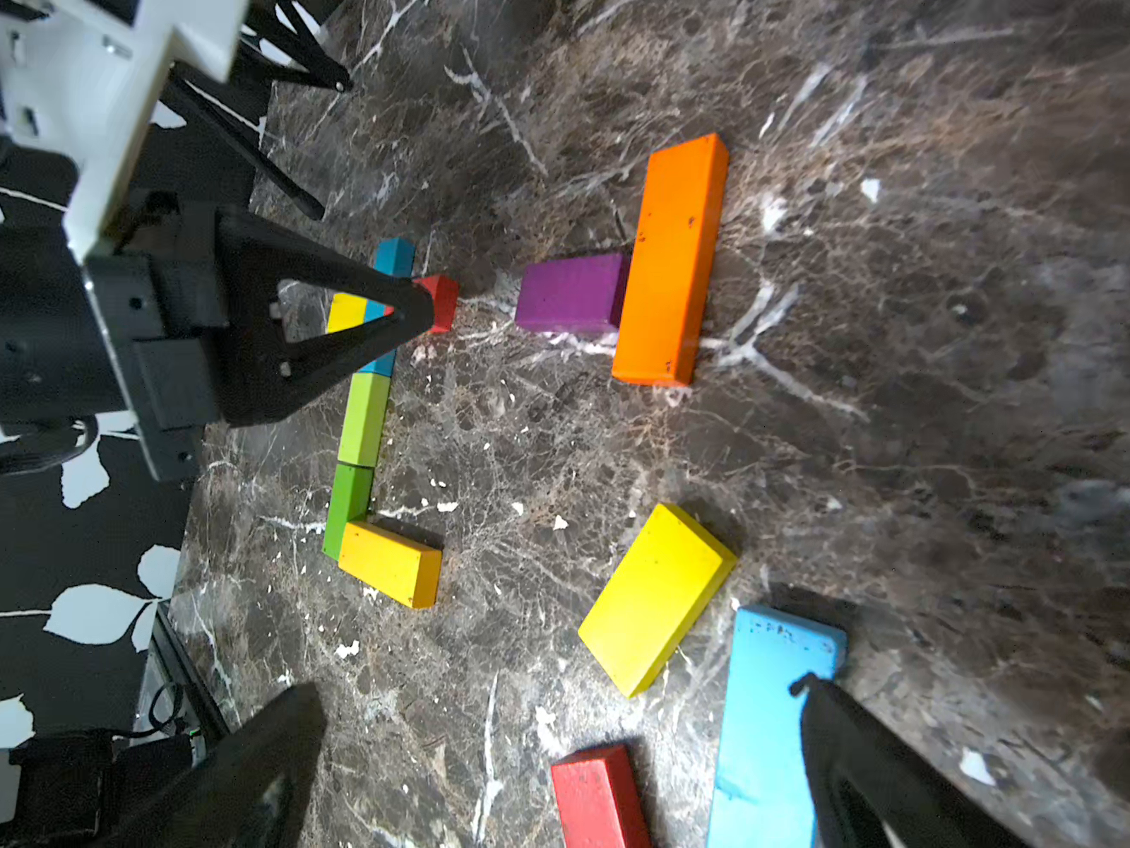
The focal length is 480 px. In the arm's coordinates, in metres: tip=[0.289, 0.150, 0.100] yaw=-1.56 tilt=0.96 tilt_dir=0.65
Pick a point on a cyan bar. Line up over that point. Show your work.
Cyan bar: pixel (768, 726)
Spot straight below the gripper: (728, 649)
Gap right in the picture ≈ 0.016 m
Gap up in the picture ≈ -0.016 m
Picture right, in the arm's axes = (cos(yaw), sin(yaw)) = (cos(-1.56), sin(-1.56)) = (0.011, -1.000)
Picture up, in the arm's axes = (-sin(yaw), cos(yaw)) = (1.000, 0.011)
Move = gap right × picture right + gap up × picture up = 0.016 × (0.011, -1.000) + (-0.016) × (1.000, 0.011) = (-0.016, -0.016) m
New position = tip + move = (0.289, 0.150) + (-0.016, -0.016) = (0.273, 0.134) m
Length of the move = √((-0.016)² + (-0.016)²) = 0.023 m
Already lined up (within 0.02 m)? 0.023 ≥ 0.02, so no
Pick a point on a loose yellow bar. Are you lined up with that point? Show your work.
Loose yellow bar: pixel (658, 595)
Spot straight below the gripper: (728, 649)
Gap right in the picture ≈ -0.018 m
Gap up in the picture ≈ 0.017 m
Picture right, in the arm's axes = (cos(yaw), sin(yaw)) = (cos(-1.56), sin(-1.56)) = (0.011, -1.000)
Picture up, in the arm's axes = (-sin(yaw), cos(yaw)) = (1.000, 0.011)
Move = gap right × picture right + gap up × picture up = -0.018 × (0.011, -1.000) + 0.017 × (1.000, 0.011) = (0.017, 0.018) m
New position = tip + move = (0.289, 0.150) + (0.017, 0.018) = (0.306, 0.168) m
Length of the move = √(0.017² + 0.018²) = 0.025 m
Lined up (within 0.02 m)? 0.025 ≥ 0.02, so no
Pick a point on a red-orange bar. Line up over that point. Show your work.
Red-orange bar: pixel (595, 796)
Spot straight below the gripper: (728, 649)
Gap right in the picture ≈ -0.049 m
Gap up in the picture ≈ -0.050 m
Picture right, in the arm's axes = (cos(yaw), sin(yaw)) = (cos(-1.56), sin(-1.56)) = (0.011, -1.000)
Picture up, in the arm's axes = (-sin(yaw), cos(yaw)) = (1.000, 0.011)
Move = gap right × picture right + gap up × picture up = -0.049 × (0.011, -1.000) + (-0.050) × (1.000, 0.011) = (-0.051, 0.048) m
New position = tip + move = (0.289, 0.150) + (-0.051, 0.048) = (0.238, 0.198) m
Length of the move = √((-0.051)² + 0.048²) = 0.070 m
Already lined up (within 0.02 m)? 0.070 ≥ 0.02, so no
